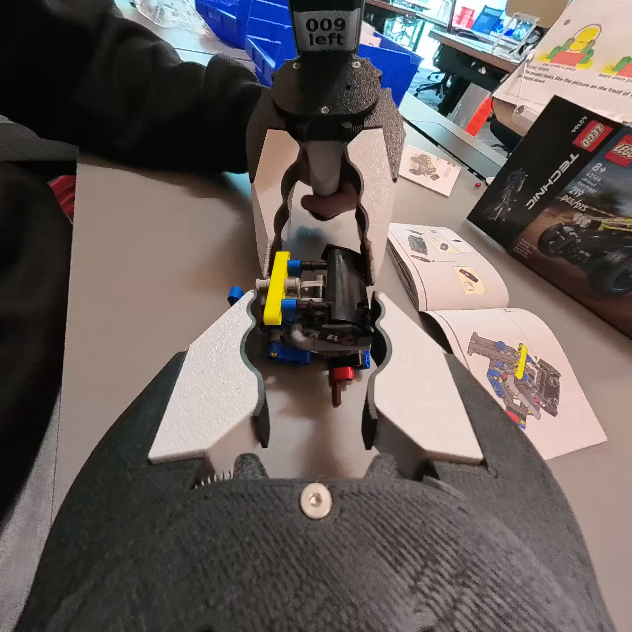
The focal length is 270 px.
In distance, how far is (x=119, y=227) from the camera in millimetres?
230

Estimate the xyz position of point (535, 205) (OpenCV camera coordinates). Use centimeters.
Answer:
(24.6, -12.5, 29.8)

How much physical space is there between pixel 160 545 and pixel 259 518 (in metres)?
0.016

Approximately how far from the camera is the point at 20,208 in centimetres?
20.3

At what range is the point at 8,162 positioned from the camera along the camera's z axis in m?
0.299

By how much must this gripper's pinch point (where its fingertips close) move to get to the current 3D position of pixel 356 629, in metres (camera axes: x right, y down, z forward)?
(0.006, 0.058, -0.116)

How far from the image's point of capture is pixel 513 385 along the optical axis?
0.668 ft

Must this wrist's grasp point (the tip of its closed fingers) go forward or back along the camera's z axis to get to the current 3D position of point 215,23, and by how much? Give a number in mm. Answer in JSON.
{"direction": "forward", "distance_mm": 518}

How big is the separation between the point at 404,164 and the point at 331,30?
31.5 cm

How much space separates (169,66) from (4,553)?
0.377 metres

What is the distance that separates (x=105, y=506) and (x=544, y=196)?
1.350 ft

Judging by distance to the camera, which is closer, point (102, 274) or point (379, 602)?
point (379, 602)

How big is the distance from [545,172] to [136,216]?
414 mm

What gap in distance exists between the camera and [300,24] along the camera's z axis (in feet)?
0.525

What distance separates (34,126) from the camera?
26.2 cm

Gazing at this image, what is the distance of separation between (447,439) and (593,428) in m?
0.233

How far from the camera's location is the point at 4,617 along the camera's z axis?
0.144m

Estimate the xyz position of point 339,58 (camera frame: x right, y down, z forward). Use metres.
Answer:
(0.016, -0.174, 0.180)

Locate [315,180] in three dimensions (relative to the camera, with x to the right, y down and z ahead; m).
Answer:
(0.000, -0.113, 0.221)

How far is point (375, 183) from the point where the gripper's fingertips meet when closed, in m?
0.078

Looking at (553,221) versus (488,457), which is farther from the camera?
(553,221)

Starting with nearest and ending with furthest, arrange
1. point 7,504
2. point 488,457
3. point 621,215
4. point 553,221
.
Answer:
point 488,457
point 7,504
point 621,215
point 553,221

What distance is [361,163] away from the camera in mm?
168

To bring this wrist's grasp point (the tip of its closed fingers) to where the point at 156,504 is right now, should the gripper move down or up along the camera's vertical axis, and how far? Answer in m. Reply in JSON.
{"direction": "down", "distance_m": 0.052}

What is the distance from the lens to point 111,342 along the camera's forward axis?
0.559 ft

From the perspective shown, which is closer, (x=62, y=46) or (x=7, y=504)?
(x=7, y=504)

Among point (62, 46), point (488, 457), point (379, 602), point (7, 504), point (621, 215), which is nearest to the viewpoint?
point (379, 602)
